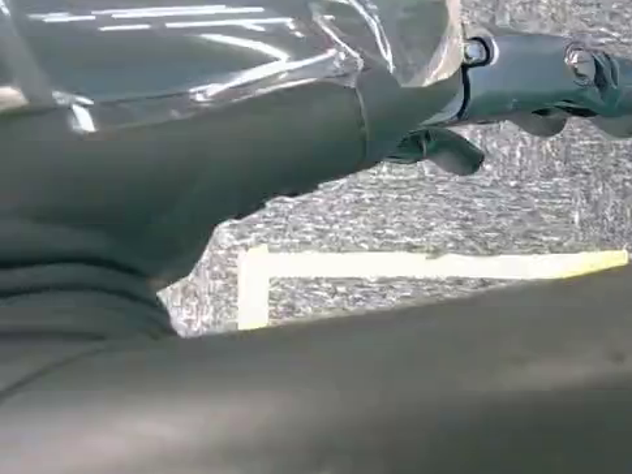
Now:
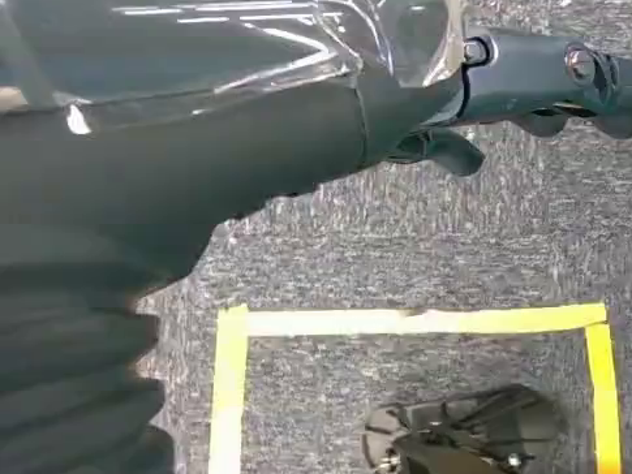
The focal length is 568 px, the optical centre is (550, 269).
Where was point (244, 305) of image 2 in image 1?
[264, 246]
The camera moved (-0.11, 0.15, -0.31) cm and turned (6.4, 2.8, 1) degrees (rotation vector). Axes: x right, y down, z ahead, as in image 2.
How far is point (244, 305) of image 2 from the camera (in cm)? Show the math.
Same point in image 1: (264, 246)
Lens distortion: small
With the camera's turn undone = (264, 246) rotated by (-6.4, -2.8, -1) degrees = (228, 315)
Shift in x = 228 - 244 = -16 px
Pixels from centre = 228 - 550 = -322 px
Depth = (focal length × move right - pixels from centre × move ahead) / shift = (568 × (-0.11) - (-322) × (-0.31)) / (-16) = (-62.48 - 99.82) / (-16) = -162.3 / (-16) = 10.1 cm
